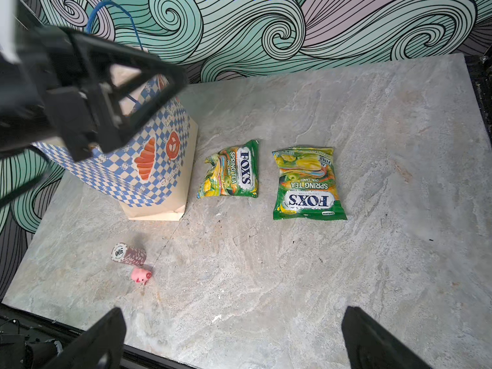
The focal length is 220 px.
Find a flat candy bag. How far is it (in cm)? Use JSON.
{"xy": [308, 185], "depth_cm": 44.5}
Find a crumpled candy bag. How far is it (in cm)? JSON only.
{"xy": [231, 170], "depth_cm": 51.3}
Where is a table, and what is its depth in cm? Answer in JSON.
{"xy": [249, 272], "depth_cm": 45.4}
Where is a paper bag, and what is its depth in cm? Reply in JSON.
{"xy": [154, 183], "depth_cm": 42.6}
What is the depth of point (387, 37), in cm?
53.7
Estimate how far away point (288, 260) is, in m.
0.44
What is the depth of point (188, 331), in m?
0.44
